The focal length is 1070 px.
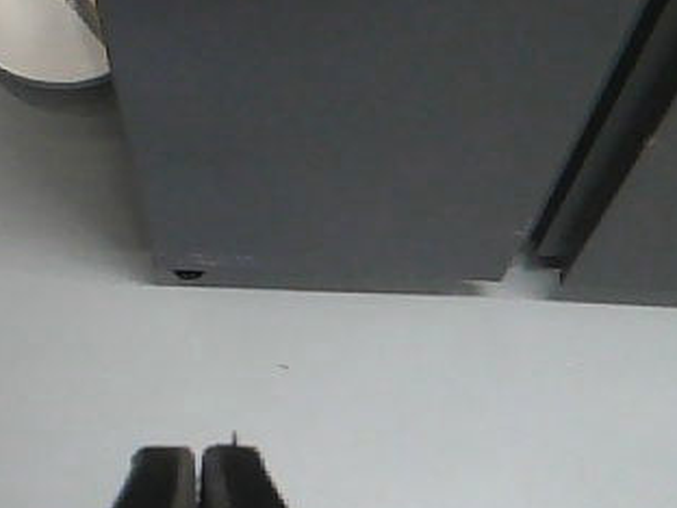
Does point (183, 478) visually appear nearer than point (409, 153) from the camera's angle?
Yes

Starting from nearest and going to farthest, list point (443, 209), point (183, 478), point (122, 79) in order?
1. point (183, 478)
2. point (122, 79)
3. point (443, 209)

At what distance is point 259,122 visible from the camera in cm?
86.7

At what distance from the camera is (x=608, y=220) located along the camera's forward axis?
101.1 cm

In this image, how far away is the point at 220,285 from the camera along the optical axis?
3.848ft

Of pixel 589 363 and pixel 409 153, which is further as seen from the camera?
pixel 589 363

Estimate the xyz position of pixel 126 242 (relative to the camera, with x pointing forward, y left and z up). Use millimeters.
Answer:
(1184, 236, 13)

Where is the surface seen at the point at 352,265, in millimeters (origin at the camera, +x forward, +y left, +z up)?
(1102, -14, -13)

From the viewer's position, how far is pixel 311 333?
3.757 ft

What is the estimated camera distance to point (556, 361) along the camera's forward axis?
114.4 centimetres

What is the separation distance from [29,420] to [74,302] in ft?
0.45

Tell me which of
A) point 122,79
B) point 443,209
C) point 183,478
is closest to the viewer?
point 183,478

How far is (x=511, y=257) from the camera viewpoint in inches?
42.39

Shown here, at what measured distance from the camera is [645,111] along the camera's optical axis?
2.888ft

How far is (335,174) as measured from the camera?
941mm

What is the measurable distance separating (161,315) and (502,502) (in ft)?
1.29

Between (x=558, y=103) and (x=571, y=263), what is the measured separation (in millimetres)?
296

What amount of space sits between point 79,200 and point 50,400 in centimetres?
23.8

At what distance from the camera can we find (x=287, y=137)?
0.89m

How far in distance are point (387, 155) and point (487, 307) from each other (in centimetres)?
31.4

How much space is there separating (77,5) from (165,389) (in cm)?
47.2

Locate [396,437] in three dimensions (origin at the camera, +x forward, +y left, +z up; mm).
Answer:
(1099, -57, -186)

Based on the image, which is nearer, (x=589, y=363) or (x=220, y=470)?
(x=220, y=470)
